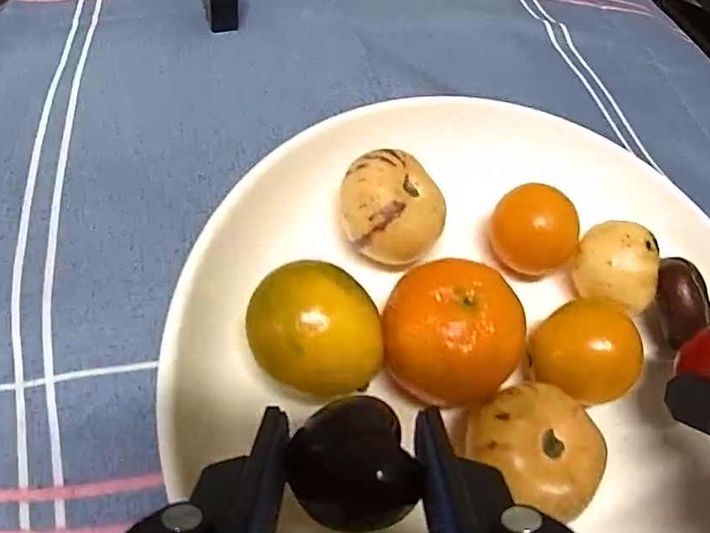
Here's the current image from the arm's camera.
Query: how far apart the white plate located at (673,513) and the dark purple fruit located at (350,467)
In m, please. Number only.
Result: 0.15
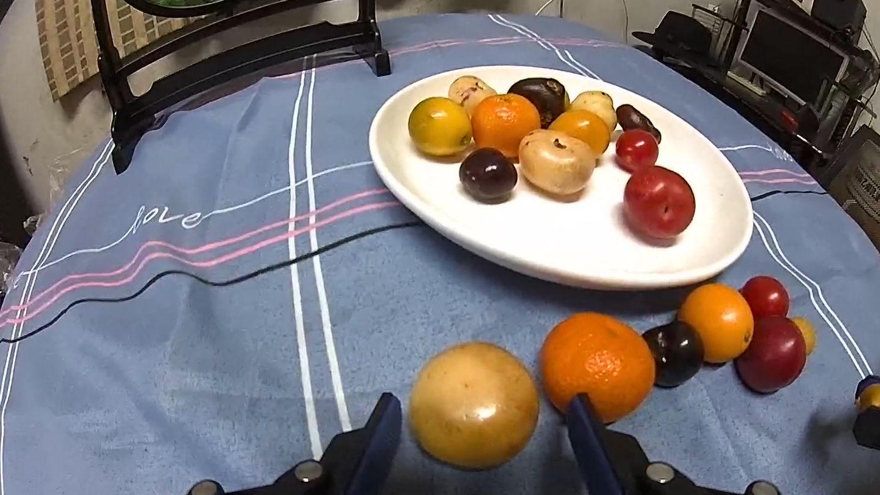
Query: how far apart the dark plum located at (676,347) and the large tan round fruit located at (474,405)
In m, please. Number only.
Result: 0.09
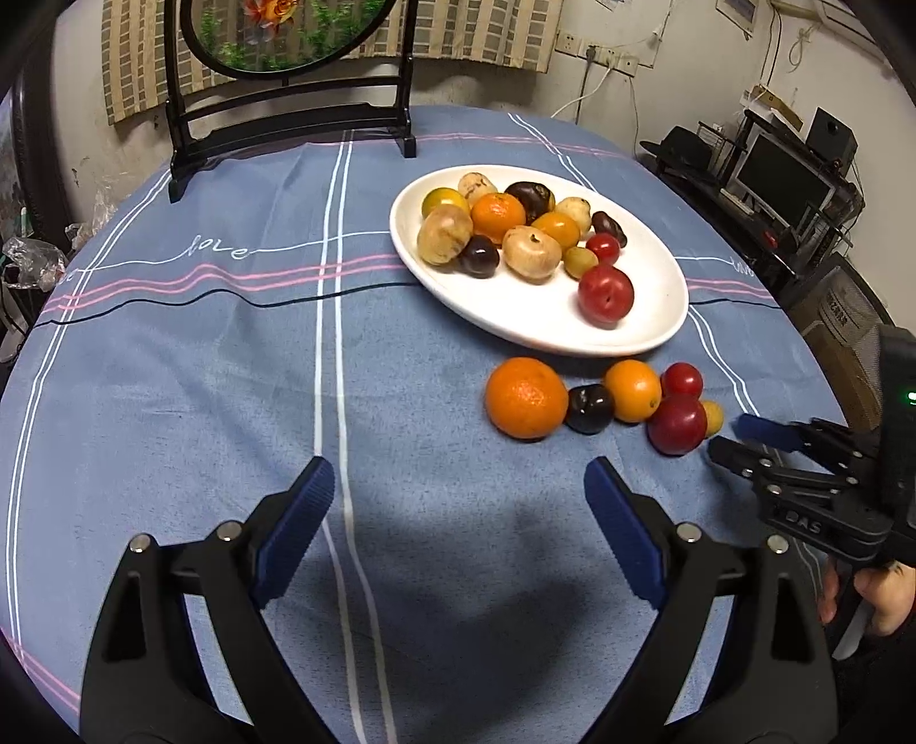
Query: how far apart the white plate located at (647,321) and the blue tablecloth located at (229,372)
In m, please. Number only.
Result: 0.29
